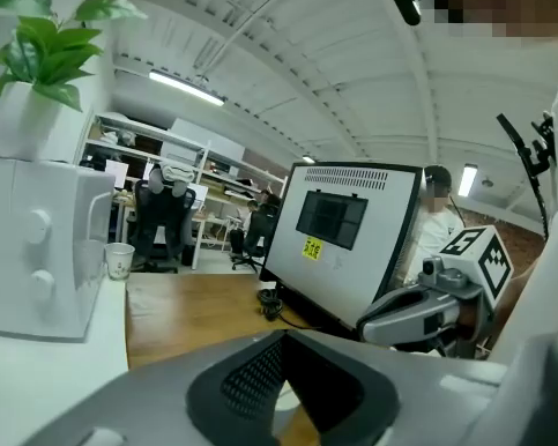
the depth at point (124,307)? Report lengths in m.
Roughly 0.27 metres from the viewpoint.

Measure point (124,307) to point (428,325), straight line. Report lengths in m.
It's about 0.51 metres.

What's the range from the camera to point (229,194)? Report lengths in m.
Around 3.27 metres.

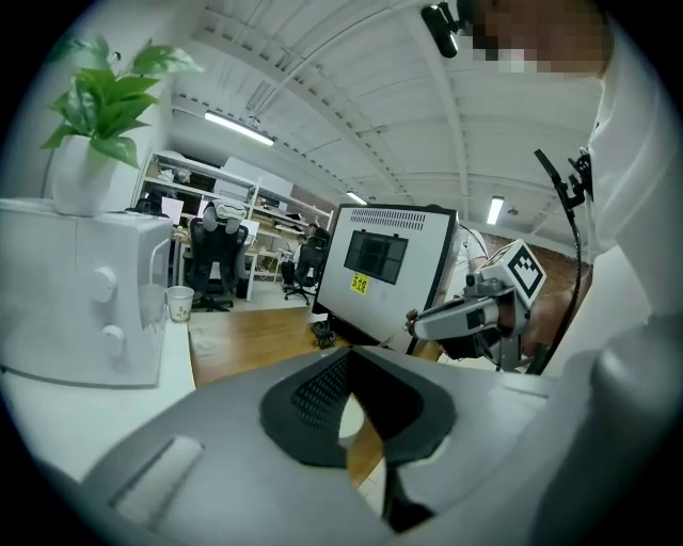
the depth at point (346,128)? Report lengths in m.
Roughly 1.96 metres from the viewpoint.

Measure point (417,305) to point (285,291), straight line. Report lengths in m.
It's about 2.82 metres.

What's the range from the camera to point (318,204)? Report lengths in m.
Around 4.46 metres.

